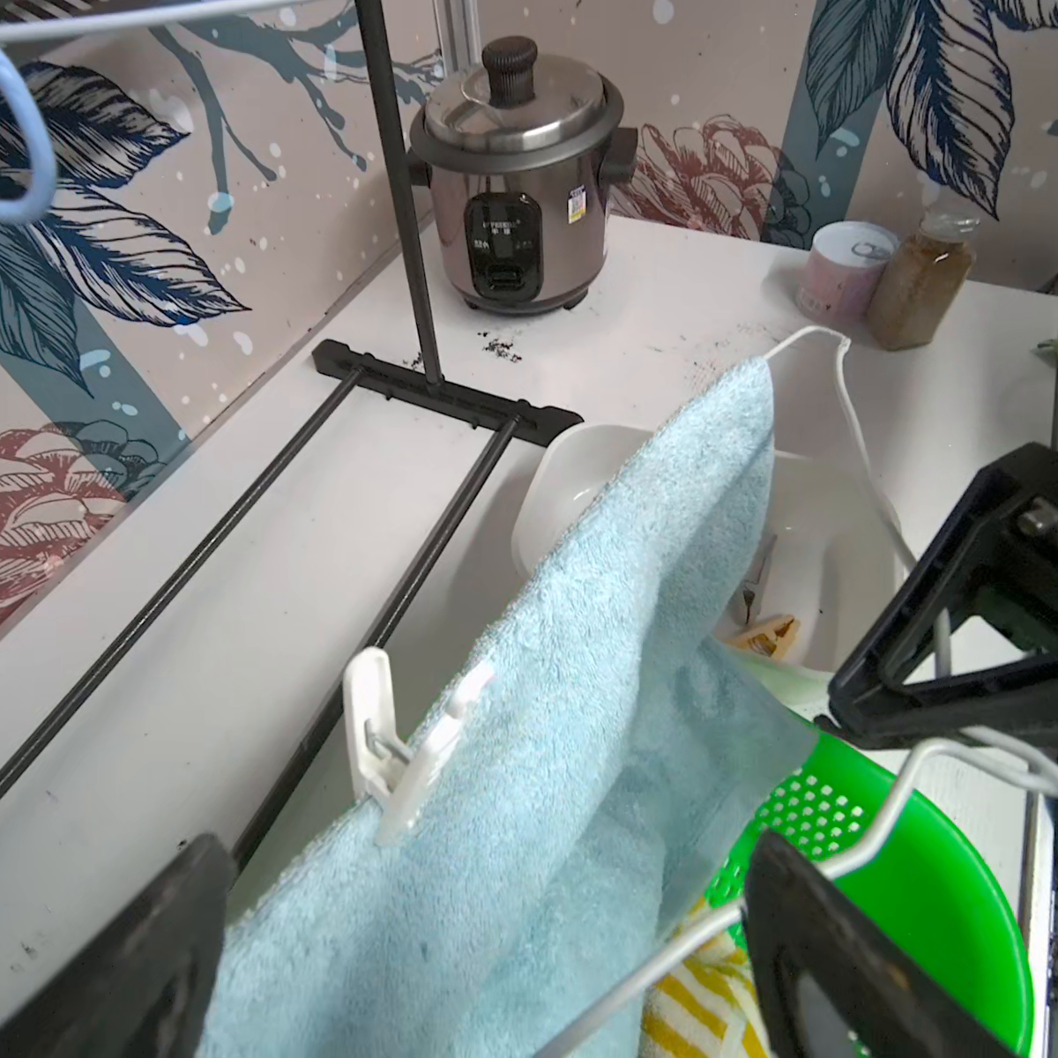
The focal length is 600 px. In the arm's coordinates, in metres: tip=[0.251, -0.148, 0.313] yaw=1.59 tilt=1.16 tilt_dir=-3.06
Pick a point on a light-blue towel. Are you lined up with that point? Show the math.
Light-blue towel: pixel (555, 733)
Where the gripper would land, going straight down: (543, 956)
Gap right in the image ≈ 0.011 m
Gap up in the image ≈ 0.054 m
Image right, in the arm's axes = (cos(yaw), sin(yaw)) = (cos(1.59), sin(1.59)) = (-0.019, 1.000)
Image up, in the arm's axes = (-sin(yaw), cos(yaw)) = (-1.000, -0.019)
Move = gap right × image right + gap up × image up = 0.011 × (-0.019, 1.000) + 0.054 × (-1.000, -0.019) = (-0.054, 0.010) m
Target = tip + move = (0.251, -0.148) + (-0.054, 0.010) = (0.197, -0.138) m
Distance to move = √((-0.054)² + 0.010²) = 0.055 m
Lined up (within 0.02 m)? 0.055 ≥ 0.02, so no
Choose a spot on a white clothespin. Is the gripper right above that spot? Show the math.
White clothespin: pixel (410, 761)
Where the gripper would land, going straight down: (543, 956)
Gap right in the image ≈ -0.029 m
Gap up in the image ≈ 0.035 m
Image right, in the arm's axes = (cos(yaw), sin(yaw)) = (cos(1.59), sin(1.59)) = (-0.019, 1.000)
Image up, in the arm's axes = (-sin(yaw), cos(yaw)) = (-1.000, -0.019)
Move = gap right × image right + gap up × image up = -0.029 × (-0.019, 1.000) + 0.035 × (-1.000, -0.019) = (-0.034, -0.030) m
Target = tip + move = (0.251, -0.148) + (-0.034, -0.030) = (0.217, -0.178) m
Distance to move = √((-0.034)² + (-0.030)²) = 0.045 m
Lined up (within 0.02 m)? 0.045 ≥ 0.02, so no
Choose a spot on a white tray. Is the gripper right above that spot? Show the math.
White tray: pixel (560, 464)
Where the gripper would land, going straight down: (543, 956)
Gap right in the image ≈ 0.028 m
Gap up in the image ≈ 0.312 m
Image right, in the arm's axes = (cos(yaw), sin(yaw)) = (cos(1.59), sin(1.59)) = (-0.019, 1.000)
Image up, in the arm's axes = (-sin(yaw), cos(yaw)) = (-1.000, -0.019)
Move = gap right × image right + gap up × image up = 0.028 × (-0.019, 1.000) + 0.312 × (-1.000, -0.019) = (-0.313, 0.022) m
Target = tip + move = (0.251, -0.148) + (-0.313, 0.022) = (-0.062, -0.126) m
Distance to move = √((-0.313)² + 0.022²) = 0.314 m
Lined up (within 0.02 m)? 0.314 ≥ 0.02, so no
